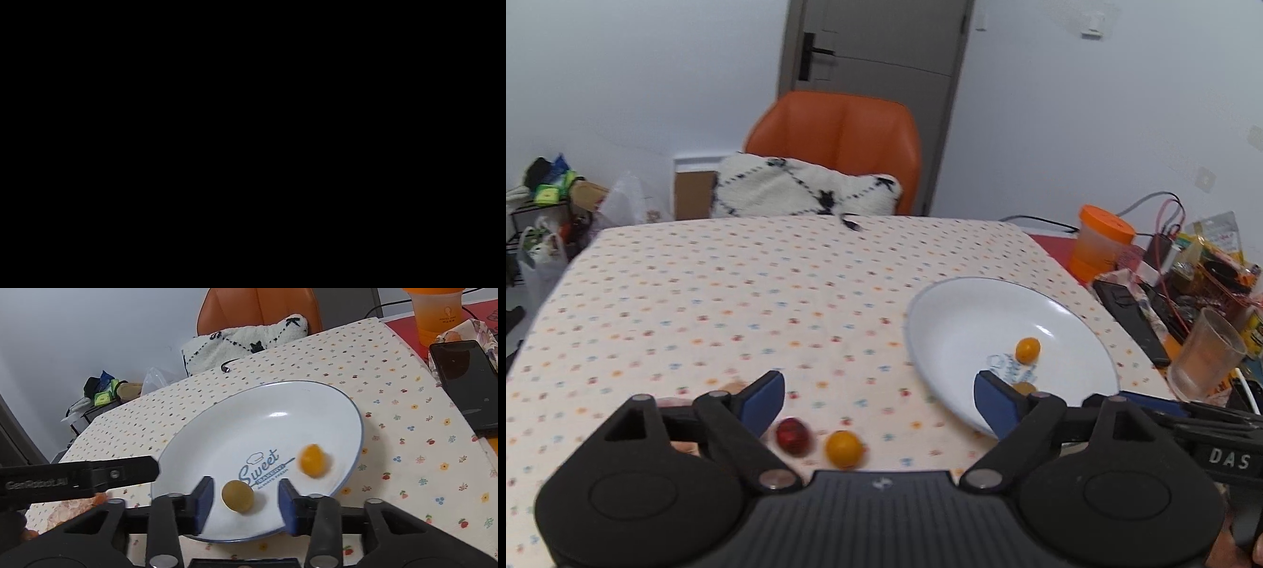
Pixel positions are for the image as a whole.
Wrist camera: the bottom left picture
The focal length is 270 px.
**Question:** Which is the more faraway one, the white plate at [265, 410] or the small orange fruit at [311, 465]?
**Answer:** the white plate

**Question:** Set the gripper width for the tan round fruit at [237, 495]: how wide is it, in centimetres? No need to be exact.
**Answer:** 3 cm

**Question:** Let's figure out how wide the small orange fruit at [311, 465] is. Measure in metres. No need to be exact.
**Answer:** 0.03 m

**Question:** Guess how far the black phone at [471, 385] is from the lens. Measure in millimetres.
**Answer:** 214 mm

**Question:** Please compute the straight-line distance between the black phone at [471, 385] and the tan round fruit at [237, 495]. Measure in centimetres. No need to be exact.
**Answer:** 26 cm

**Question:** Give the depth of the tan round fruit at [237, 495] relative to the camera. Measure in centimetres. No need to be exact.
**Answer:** 22 cm

